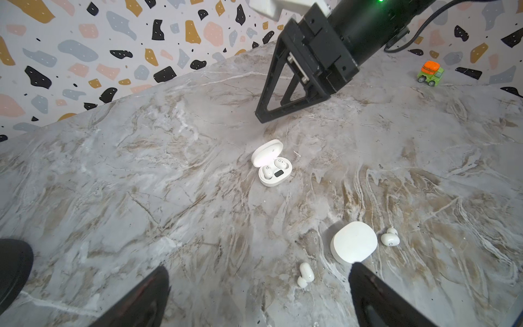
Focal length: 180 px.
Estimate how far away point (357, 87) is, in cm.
44.5
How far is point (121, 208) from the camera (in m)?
0.304
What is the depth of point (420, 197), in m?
0.287
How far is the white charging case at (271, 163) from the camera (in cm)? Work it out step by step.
Actual size: about 6.4 cm
Edges: (263, 144), (280, 182)
Apparent size = sqrt((280 - 263)^2 + (182 - 144)^2) = 42 px
Depth = focal length * actual size / apparent size = 180 * 6.4 / 42 = 27.4 cm
